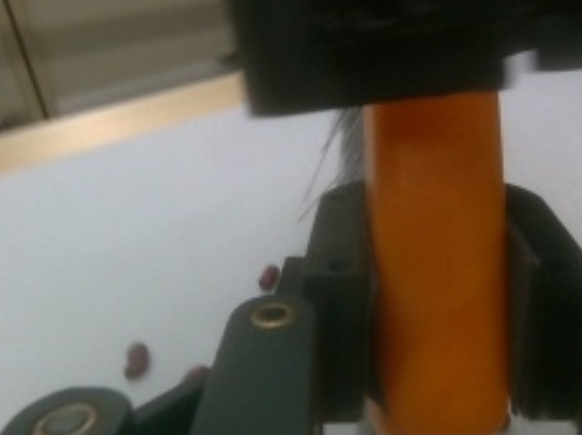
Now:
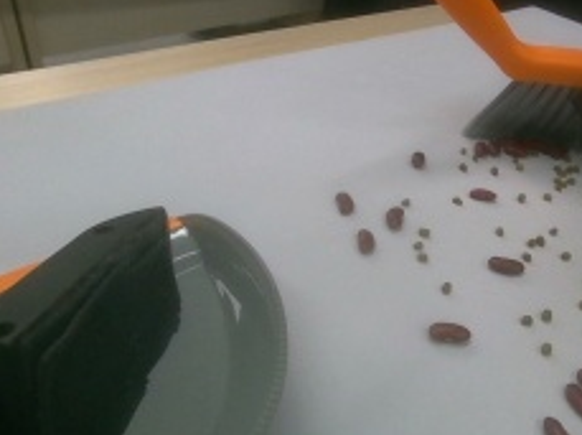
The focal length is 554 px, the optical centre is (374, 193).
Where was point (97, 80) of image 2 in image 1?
out of view
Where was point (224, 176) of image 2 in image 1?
[3, 326]
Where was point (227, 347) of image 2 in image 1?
out of view
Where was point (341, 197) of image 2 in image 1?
[137, 355]
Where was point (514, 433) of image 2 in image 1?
out of view
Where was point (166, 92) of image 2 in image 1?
[1, 195]
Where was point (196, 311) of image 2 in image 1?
out of view
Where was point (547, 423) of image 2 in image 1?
out of view
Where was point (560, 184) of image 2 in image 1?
hidden
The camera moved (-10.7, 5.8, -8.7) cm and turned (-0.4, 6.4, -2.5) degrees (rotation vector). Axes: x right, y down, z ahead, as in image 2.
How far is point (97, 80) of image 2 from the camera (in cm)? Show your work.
Same point in image 1: out of view, so can't triangulate
Depth ~ 42.5 cm
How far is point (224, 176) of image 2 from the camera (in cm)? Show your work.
Same point in image 1: (3, 326)
Lens distortion: small
Corrected for the turn = (3, 326) rotated by (0.4, -6.4, 2.5) degrees = (-100, 314)
Parallax in x = -100 - 224 = -324 px
Pixels from centre = -100 - 374 = -474 px
Depth = (focal length * move right - pixels from centre * move ahead) / parallax = (554 * (-10.7) - (-474) * (-8.7)) / (-324) = (-5927.8 - 4123.8) / (-324) = -10051.6 / (-324) = 31.0 cm
